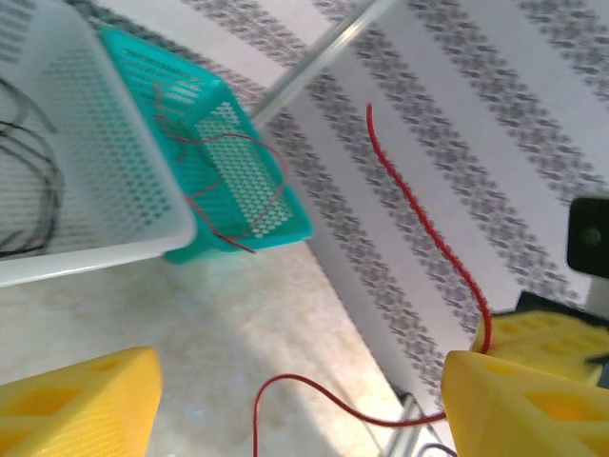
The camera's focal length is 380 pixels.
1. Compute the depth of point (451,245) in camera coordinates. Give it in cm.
74.7 centimetres.
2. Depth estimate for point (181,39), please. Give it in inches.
25.0 inches.
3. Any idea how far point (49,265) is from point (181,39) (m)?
0.515 metres.
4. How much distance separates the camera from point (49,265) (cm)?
25.9 centimetres.
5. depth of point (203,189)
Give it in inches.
24.9 inches.
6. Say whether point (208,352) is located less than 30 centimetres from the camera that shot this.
No.
